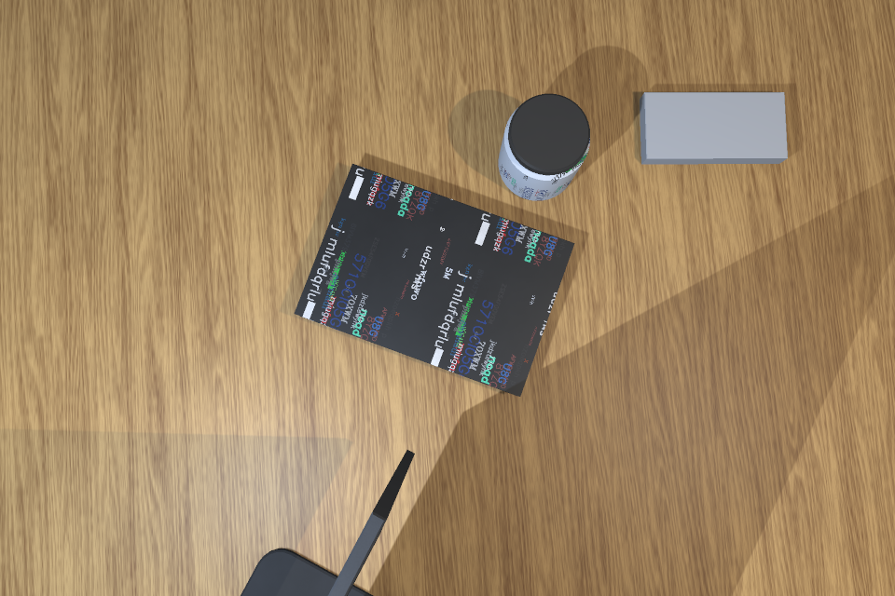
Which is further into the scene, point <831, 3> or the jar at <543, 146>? Point <831, 3>
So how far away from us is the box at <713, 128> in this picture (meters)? 0.823 m
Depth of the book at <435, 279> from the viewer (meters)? 0.798 m
